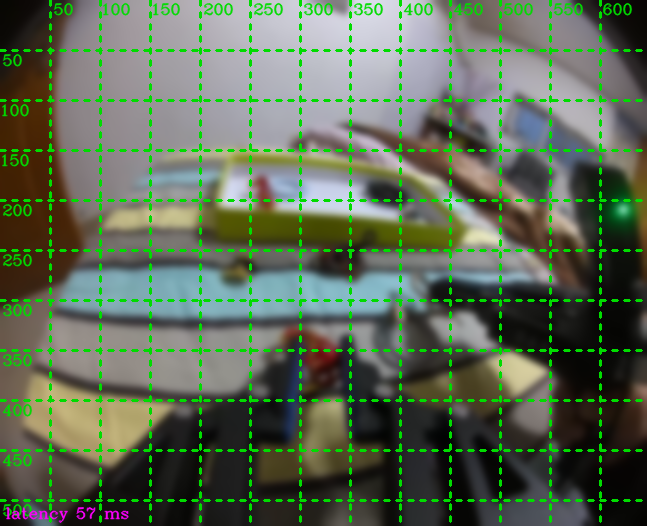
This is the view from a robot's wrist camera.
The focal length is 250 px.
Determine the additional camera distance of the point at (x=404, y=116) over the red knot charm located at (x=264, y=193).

149.1 cm

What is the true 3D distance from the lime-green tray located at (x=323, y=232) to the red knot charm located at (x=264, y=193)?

8.7 cm

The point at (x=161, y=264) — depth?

16.9 cm

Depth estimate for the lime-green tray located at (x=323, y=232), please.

21.7 cm

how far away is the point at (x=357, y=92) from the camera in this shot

131.5 cm

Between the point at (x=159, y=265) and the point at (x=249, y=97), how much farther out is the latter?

80.5 cm

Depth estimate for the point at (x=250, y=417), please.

6.2 cm

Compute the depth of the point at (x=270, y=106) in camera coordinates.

108.2 cm

